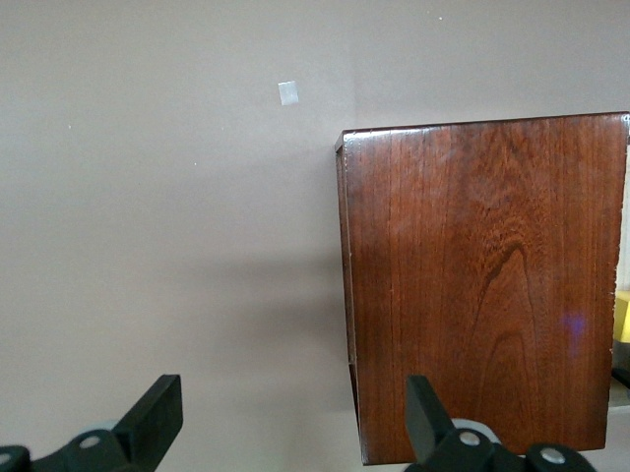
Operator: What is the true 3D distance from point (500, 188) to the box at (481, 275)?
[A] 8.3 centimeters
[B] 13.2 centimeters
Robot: A
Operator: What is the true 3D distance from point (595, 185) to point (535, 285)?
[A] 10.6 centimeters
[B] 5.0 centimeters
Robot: A
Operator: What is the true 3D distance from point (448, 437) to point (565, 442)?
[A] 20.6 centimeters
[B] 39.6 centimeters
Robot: B
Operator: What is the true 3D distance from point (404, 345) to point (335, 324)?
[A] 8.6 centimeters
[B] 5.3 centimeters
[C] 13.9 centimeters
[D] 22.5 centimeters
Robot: D
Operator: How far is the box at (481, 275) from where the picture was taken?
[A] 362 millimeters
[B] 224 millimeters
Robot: A
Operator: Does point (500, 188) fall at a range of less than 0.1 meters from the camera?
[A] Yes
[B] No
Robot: B
